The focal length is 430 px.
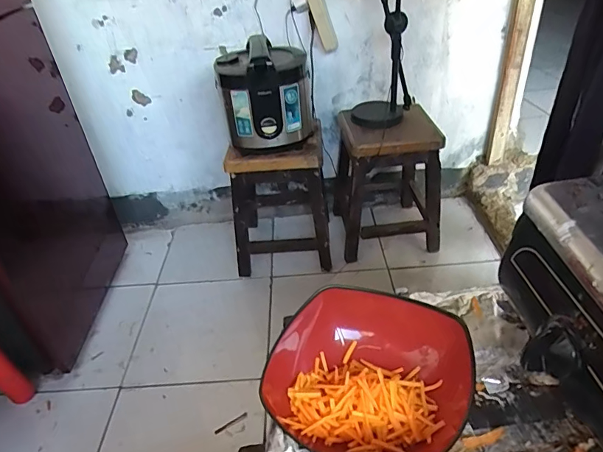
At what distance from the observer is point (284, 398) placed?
0.418 meters

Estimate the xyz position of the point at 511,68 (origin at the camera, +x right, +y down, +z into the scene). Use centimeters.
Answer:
(71.7, -53.9, 146.0)

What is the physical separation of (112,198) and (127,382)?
2.787 ft

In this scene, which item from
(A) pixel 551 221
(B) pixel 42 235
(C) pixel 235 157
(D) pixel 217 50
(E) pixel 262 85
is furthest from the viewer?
(B) pixel 42 235

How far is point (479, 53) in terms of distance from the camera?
1475mm

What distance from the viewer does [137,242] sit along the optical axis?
5.743ft

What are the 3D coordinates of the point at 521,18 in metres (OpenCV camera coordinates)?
(0.711, -0.673, 1.386)

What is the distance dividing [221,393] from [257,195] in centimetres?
82.7

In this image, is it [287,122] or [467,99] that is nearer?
[287,122]

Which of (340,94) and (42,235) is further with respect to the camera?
(42,235)

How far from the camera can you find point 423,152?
1306mm

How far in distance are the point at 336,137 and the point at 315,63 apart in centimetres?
31.7

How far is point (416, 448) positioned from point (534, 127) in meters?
1.890

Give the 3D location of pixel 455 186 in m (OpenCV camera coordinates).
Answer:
(0.645, -0.166, 1.801)

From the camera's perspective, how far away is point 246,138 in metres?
1.218

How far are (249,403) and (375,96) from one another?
1.097 metres

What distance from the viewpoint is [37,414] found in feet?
3.780

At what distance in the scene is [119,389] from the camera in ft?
3.928

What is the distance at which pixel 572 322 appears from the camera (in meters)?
0.348

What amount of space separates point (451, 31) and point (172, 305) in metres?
1.318

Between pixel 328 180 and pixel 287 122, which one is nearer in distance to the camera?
pixel 287 122

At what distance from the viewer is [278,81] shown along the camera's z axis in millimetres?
1104

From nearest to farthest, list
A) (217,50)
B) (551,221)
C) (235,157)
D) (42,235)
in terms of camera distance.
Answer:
1. (551,221)
2. (235,157)
3. (217,50)
4. (42,235)
